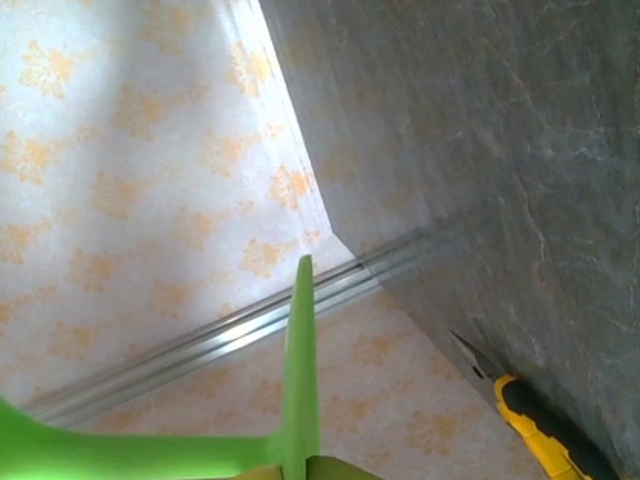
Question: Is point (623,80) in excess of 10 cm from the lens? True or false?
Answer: True

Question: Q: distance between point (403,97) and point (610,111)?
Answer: They're about 17.5 cm apart.

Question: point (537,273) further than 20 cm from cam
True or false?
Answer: True

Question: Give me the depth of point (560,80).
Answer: 23.2 cm, roughly.

